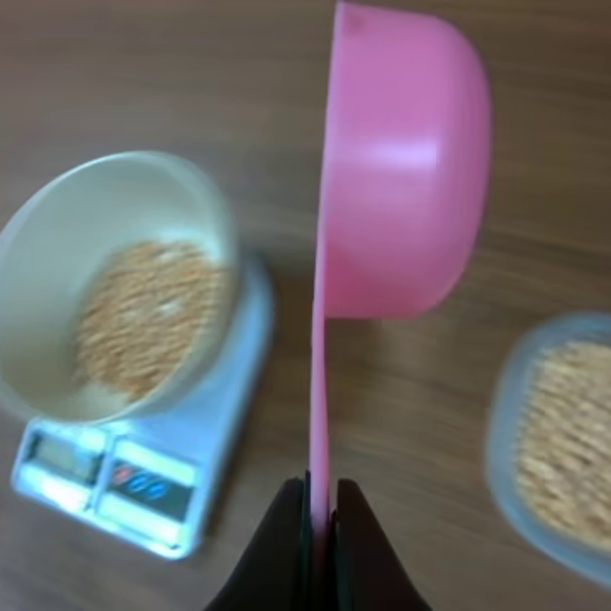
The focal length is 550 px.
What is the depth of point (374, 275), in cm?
10.2
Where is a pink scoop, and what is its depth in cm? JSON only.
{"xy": [404, 175], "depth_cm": 9.6}
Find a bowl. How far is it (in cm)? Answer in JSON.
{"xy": [133, 197], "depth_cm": 36.4}
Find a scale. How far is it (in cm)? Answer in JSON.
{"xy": [129, 474], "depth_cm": 36.5}
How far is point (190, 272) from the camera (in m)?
0.366
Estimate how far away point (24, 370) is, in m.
0.339
